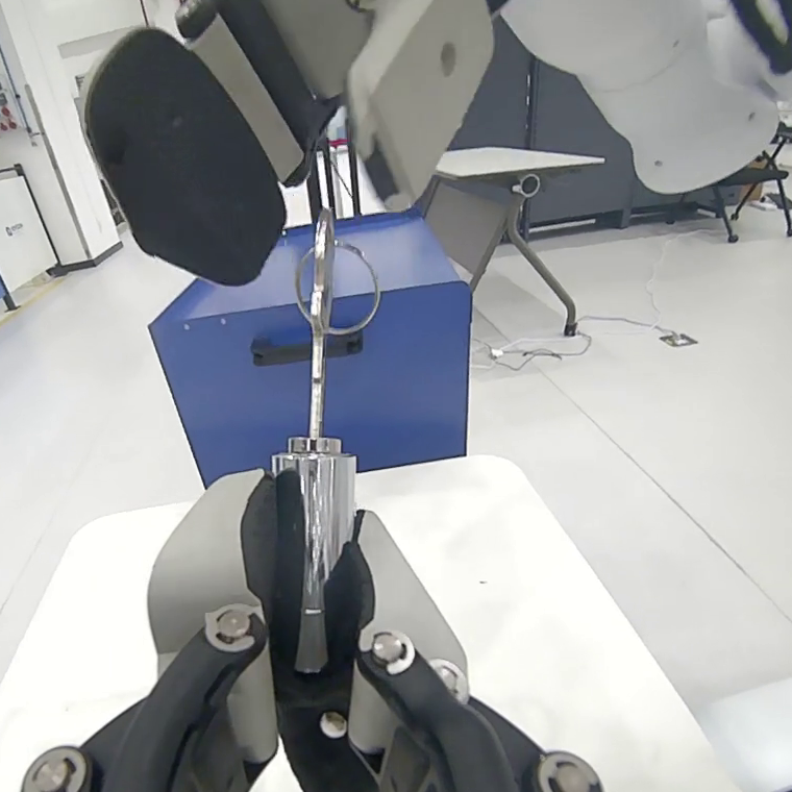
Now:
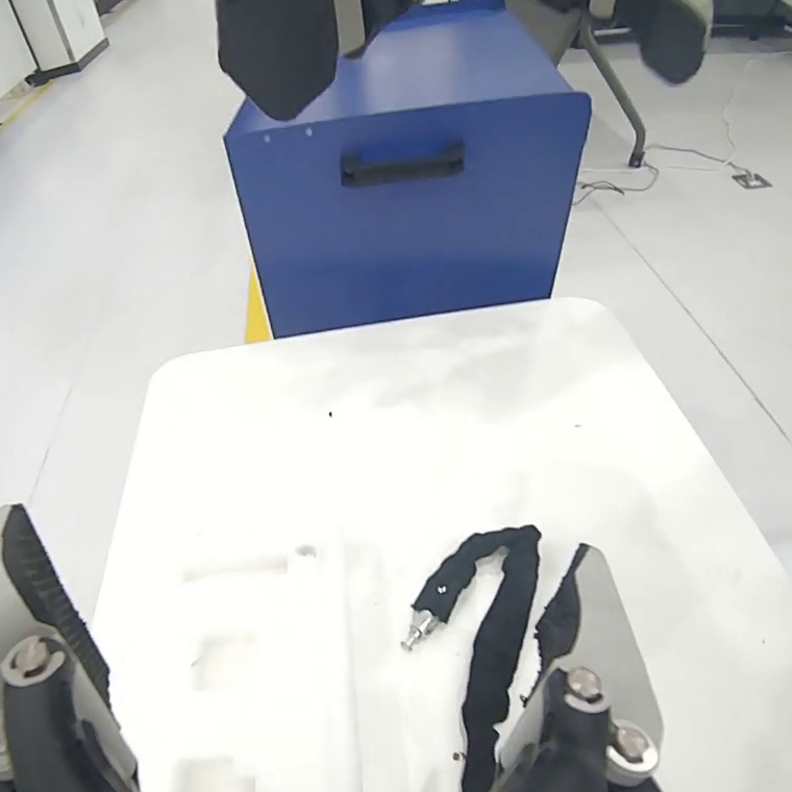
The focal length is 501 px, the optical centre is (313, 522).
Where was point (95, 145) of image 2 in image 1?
[99, 325]
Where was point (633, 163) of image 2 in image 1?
[567, 332]
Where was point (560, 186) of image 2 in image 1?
[454, 358]
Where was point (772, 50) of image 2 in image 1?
[687, 230]
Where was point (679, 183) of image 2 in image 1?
[612, 347]
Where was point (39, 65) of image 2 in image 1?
[59, 260]
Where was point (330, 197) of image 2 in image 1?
[246, 374]
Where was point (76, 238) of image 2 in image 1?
[70, 402]
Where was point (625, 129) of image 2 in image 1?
[557, 305]
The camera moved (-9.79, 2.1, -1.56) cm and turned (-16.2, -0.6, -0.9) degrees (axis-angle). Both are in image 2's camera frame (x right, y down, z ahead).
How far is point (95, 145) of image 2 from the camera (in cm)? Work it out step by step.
Match in image 1: (99, 325)
Lens distortion: too large to triangulate
Depth by eye ≈ 322.1 cm
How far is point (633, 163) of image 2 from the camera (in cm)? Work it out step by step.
Match in image 1: (567, 332)
Lens distortion: too large to triangulate
Depth by eye ≈ 202.9 cm
